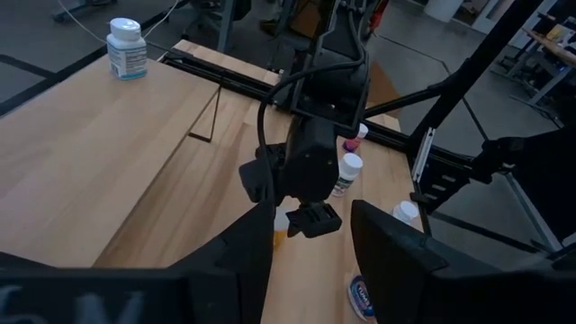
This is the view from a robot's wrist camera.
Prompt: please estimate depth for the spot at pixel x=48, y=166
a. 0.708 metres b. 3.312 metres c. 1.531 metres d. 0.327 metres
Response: d

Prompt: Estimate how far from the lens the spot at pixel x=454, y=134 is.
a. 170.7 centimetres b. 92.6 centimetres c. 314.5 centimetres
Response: c

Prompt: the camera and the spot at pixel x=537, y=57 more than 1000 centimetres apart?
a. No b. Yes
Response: a

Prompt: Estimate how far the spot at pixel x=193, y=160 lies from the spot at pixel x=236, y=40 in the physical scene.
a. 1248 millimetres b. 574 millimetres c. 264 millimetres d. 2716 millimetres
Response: d

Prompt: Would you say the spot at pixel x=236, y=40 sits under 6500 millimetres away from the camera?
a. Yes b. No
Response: a

